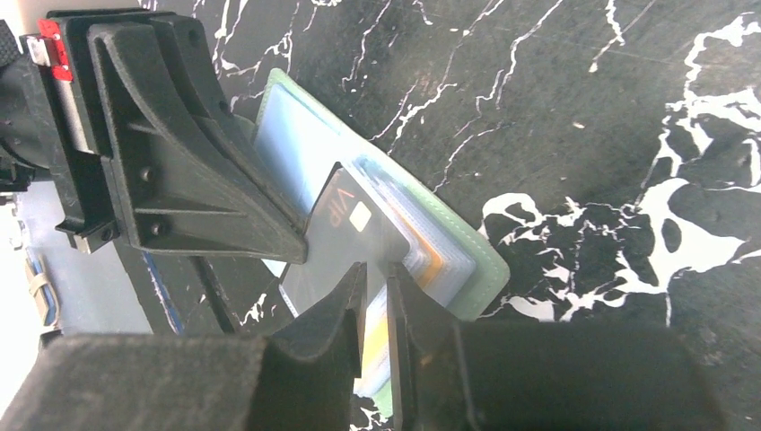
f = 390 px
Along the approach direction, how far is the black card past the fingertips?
2.2 centimeters

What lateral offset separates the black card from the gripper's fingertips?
1.0 centimeters left

